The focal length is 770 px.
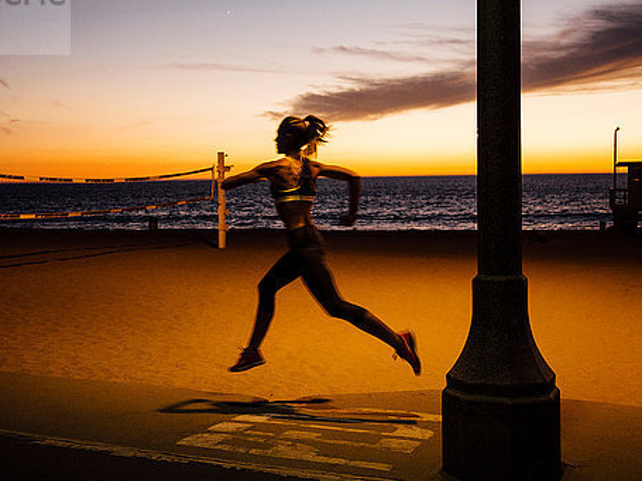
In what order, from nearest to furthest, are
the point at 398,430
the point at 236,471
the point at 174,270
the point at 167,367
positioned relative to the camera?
the point at 236,471 < the point at 398,430 < the point at 167,367 < the point at 174,270

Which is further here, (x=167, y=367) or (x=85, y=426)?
(x=167, y=367)

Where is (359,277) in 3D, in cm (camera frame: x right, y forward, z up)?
(78, 1601, -75)

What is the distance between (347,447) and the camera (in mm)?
4782

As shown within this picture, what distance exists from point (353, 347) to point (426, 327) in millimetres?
1666

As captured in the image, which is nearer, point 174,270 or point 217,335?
point 217,335

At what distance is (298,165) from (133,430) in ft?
7.20

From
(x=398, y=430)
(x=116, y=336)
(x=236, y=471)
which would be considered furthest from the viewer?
(x=116, y=336)

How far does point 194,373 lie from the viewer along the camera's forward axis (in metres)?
7.27

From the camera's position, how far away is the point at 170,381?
22.7ft

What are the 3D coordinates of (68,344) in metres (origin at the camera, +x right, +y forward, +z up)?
(-2.83, 8.57, -1.17)

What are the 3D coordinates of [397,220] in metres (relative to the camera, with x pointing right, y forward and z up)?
(5.40, 55.38, 1.40)

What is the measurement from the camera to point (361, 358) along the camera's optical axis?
8.00 metres

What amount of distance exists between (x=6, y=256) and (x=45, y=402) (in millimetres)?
16844

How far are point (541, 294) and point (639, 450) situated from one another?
8.58 metres

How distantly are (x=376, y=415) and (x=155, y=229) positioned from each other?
1143 inches

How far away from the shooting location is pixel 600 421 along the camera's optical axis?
5336mm

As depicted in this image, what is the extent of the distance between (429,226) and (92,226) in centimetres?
2162

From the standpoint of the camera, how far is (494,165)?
4199 millimetres

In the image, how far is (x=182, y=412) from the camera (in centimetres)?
556

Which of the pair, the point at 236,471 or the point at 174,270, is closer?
the point at 236,471

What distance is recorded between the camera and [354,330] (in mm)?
9726

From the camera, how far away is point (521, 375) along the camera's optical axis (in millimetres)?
4102
